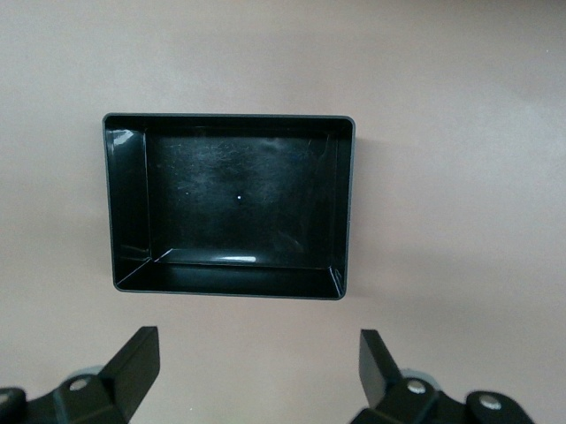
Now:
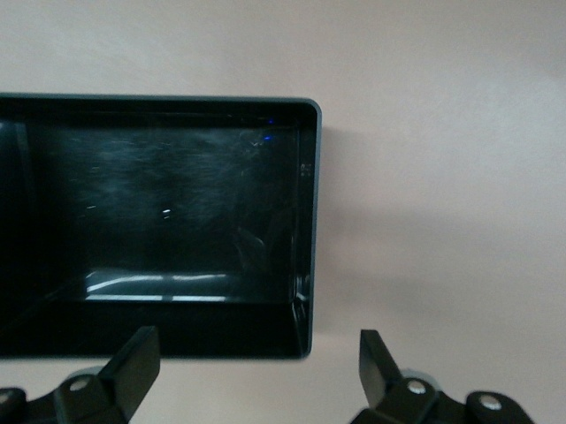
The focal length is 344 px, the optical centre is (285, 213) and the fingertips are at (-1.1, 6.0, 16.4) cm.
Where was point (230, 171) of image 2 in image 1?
[286, 169]
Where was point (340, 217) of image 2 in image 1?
[367, 204]
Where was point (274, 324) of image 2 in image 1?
[317, 280]
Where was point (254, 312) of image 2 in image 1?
[301, 273]
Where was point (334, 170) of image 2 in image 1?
[363, 168]
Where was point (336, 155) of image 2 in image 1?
[365, 157]
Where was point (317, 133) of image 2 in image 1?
[352, 142]
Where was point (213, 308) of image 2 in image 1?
[270, 269]
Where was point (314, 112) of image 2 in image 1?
[350, 126]
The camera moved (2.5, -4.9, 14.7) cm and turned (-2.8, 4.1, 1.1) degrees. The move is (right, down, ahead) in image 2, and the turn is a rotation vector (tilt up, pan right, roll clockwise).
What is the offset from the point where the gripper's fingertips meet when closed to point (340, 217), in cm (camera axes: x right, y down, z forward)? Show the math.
Same point in image 1: (367, 204)
Lens distortion: small
Corrected for the turn = (367, 204) rotated by (2.8, -4.1, -1.1) degrees = (341, 186)
Shift in y = 186 - 217 = -31 px
Pixels from centre = 186 - 213 = -27 px
Depth = (focal length * move down - pixels from centre * move ahead) / shift = (344 * (-4.9) - (-27) * 14.7) / (-31) = (-1685.6 - (-396.9)) / (-31) = -1288.7 / (-31) = 41.6 cm
Right of the camera = (x - centre x) * depth / focal length = (340 - 285) * 41.6 / 344 = 6.7 cm
Down from the camera = (y - centre y) * depth / focal length = (217 - 213) * 41.6 / 344 = 0.5 cm
Offset = (right, down, depth) - fingertips = (6.7, 0.5, 41.6) - (-1.1, 6.0, 16.4) = (7.8, -5.5, 25.2) cm
Would closing now pinch that exact spot? no
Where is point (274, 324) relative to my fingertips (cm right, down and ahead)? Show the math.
Same point in image 1: (317, 280)
Lens distortion: small
Corrected for the turn = (317, 280) rotated by (2.8, -4.1, -1.1) degrees = (293, 262)
Shift in y = 262 - 324 = -62 px
Pixels from centre = 262 - 213 = 49 px
Depth = (focal length * move down - pixels from centre * move ahead) / shift = (344 * (-4.9) - 49 * 14.7) / (-62) = (-1685.6 - 720.3) / (-62) = -2405.9 / (-62) = 38.8 cm
Right of the camera ~ -1.2 cm
Down from the camera ~ 12.7 cm
Offset = (right, down, depth) - fingertips = (-1.2, 12.7, 38.8) - (-1.1, 6.0, 16.4) = (-0.1, 6.7, 22.4) cm
Would closing now pinch that exact spot? no
